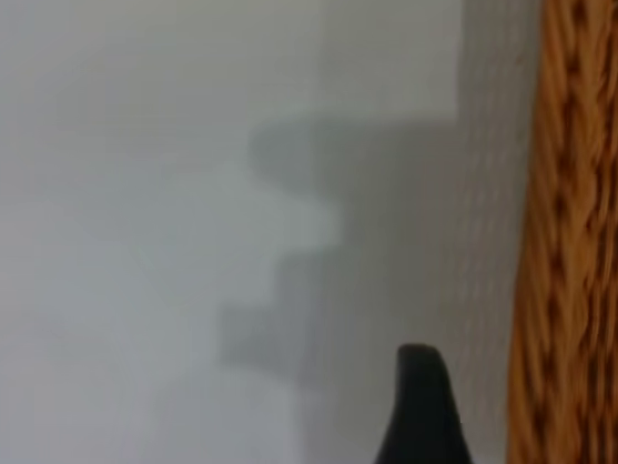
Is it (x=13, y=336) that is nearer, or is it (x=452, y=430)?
(x=452, y=430)

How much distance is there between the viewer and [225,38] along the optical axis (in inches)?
11.13

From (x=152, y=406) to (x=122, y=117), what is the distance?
0.123 meters

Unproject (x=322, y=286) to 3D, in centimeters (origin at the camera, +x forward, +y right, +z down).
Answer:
(28.7, 0.6, 2.3)

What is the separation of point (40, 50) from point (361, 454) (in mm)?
217

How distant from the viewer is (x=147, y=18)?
0.286m

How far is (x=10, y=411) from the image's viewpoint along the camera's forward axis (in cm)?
29.9

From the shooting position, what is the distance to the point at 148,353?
291 millimetres

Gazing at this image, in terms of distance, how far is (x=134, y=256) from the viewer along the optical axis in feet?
0.953

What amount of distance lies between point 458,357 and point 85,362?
0.515 feet

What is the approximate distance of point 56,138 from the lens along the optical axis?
29.2cm

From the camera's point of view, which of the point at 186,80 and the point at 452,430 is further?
the point at 186,80

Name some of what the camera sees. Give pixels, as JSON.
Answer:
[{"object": "brown basket", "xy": [596, 240]}]

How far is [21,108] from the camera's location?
0.293 m

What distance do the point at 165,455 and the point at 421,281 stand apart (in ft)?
0.433

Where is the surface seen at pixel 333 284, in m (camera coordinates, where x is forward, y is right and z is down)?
(0.286, 0.010, 0.022)

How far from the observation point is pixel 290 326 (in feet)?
0.946
